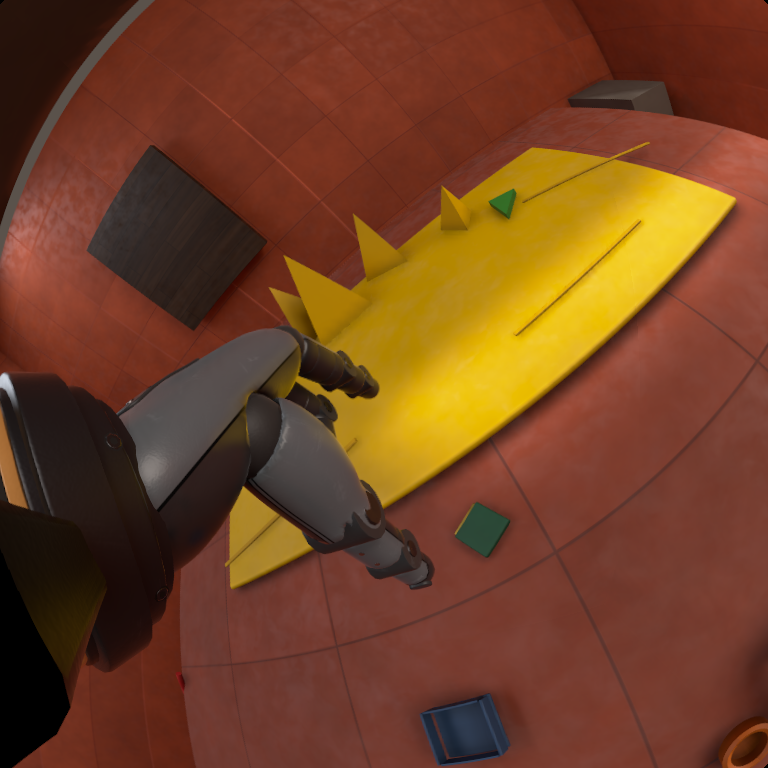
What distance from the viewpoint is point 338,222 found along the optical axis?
143.4 centimetres

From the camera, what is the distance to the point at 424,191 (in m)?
1.426

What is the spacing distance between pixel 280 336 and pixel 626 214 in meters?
0.532

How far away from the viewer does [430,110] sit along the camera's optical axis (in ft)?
3.791

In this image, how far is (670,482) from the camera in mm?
207

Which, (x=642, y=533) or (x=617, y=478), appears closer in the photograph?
(x=642, y=533)

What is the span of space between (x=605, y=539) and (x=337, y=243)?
5.204 ft

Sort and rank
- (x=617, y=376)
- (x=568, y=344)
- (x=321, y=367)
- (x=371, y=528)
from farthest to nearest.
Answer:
(x=568, y=344) > (x=617, y=376) > (x=321, y=367) > (x=371, y=528)

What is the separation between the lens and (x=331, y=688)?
11.40 inches

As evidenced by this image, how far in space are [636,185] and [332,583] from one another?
79.1 centimetres

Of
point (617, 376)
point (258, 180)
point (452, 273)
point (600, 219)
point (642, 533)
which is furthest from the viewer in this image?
point (258, 180)

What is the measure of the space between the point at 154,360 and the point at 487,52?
2489 mm

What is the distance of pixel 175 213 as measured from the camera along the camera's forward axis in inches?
43.03

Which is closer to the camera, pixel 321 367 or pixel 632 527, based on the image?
pixel 321 367

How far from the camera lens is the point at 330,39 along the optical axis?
32.86 inches

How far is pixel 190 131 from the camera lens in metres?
0.950

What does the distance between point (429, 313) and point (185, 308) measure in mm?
1381

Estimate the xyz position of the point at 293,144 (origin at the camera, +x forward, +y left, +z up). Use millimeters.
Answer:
(1140, 403, 1067)

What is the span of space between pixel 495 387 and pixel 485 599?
24.1cm

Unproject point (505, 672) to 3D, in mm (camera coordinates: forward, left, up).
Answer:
(207, -115, -273)

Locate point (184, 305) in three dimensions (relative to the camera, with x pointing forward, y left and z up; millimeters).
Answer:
(1369, 985, 388)

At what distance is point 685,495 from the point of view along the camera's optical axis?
19.1 centimetres

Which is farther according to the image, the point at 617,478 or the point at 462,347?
the point at 462,347
